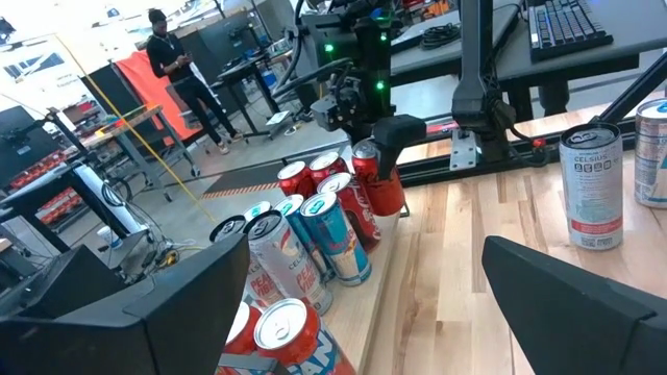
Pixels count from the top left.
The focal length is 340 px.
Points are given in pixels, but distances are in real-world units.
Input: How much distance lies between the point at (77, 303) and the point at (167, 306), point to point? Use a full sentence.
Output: The distance of the point at (77, 303) from the point at (167, 306) is about 2.50 meters.
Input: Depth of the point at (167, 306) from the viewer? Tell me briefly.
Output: The point at (167, 306) is at a depth of 0.06 meters.
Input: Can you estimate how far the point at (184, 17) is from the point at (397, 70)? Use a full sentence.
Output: The point at (184, 17) lies at a distance from the point at (397, 70) of about 4.85 meters.
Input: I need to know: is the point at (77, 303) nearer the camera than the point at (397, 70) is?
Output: No
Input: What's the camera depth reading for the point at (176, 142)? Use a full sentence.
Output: The camera sees the point at (176, 142) at a depth of 4.42 meters.
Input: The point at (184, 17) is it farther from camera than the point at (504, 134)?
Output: Yes
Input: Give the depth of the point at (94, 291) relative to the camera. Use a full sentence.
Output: Measured from the camera, the point at (94, 291) is 2.14 meters away.
